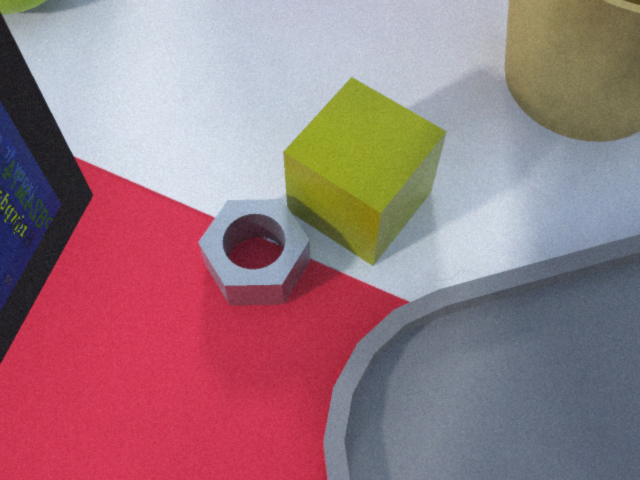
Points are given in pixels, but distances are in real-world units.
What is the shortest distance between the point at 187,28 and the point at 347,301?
13.9 cm

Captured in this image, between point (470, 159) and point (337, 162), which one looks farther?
point (470, 159)

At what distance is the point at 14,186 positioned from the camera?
13.5cm

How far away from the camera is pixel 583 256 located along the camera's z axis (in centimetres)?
25.8

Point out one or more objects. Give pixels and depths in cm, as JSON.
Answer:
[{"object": "nut", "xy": [247, 226], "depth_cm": 26.6}]

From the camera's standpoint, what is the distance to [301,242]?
25.4 cm

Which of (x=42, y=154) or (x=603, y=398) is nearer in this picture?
(x=42, y=154)

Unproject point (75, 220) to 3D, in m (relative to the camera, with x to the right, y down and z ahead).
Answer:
(-0.052, -0.004, 0.163)

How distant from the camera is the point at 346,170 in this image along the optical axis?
0.242m

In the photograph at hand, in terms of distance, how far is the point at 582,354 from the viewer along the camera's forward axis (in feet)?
0.823

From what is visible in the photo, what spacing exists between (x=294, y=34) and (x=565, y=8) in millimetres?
121

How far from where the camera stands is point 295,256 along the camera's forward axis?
0.251 metres

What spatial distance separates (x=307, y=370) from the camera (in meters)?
0.252

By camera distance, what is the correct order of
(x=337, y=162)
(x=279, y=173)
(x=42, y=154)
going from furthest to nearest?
(x=279, y=173), (x=337, y=162), (x=42, y=154)

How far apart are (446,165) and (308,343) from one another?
8.7 centimetres

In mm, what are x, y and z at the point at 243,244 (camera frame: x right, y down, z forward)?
(-27, 2, 274)

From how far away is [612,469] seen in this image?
23.4 cm

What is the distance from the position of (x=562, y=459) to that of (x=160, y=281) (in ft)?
0.473
